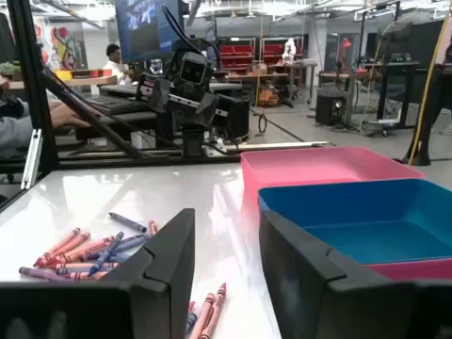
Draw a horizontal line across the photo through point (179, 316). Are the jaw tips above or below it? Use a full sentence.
The jaw tips appear above point (179, 316) in the photo.
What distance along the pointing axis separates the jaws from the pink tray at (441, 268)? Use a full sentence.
The pink tray at (441, 268) lies ahead of the gripper tips, along the gripper axis, by 9.6 cm.
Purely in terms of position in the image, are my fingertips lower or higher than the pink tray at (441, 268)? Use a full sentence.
In the image, the fingertips appear higher than the pink tray at (441, 268).
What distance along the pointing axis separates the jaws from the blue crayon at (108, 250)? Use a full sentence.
The blue crayon at (108, 250) lies ahead of the gripper tips, along the gripper axis, by 16.9 cm.
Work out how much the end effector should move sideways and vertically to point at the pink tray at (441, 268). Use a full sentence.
Depth aside, aligning with the pink tray at (441, 268) needs a move of 17.9 cm to the right and 9.7 cm down.
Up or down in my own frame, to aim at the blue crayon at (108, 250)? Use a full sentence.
In the wrist camera frame, the gripper points at the blue crayon at (108, 250) by going down.
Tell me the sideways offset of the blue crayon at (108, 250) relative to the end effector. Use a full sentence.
The arm's lateral step to align the jaws with the blue crayon at (108, 250) is 10.1 cm to the left.
